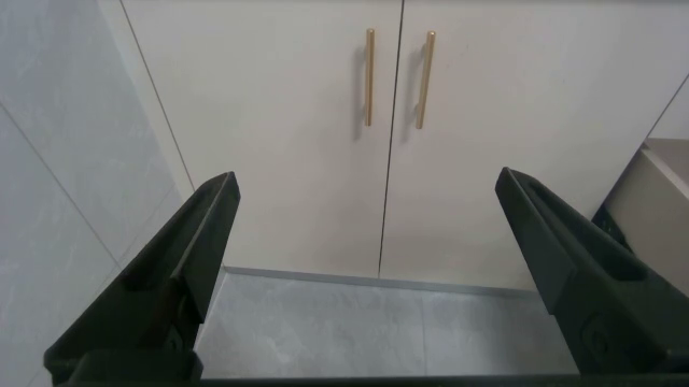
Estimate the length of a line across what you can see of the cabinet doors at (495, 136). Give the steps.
Real size ≈ 39.3 cm
Edges: (394, 128), (636, 149)
Size in the image = √((636 - 394)² + (149 - 128)²) = 243 px
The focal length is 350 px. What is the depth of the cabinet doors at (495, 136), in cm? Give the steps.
Depth = focal length × real size / size in the image = 350 × 39.3 / 243 = 56.6 cm
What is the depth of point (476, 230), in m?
0.72
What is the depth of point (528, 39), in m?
0.46
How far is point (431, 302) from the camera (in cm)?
92.7
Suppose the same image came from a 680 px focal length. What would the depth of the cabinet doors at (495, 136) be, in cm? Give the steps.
Depth = focal length × real size / size in the image = 680 × 39.3 / 243 = 110.0 cm
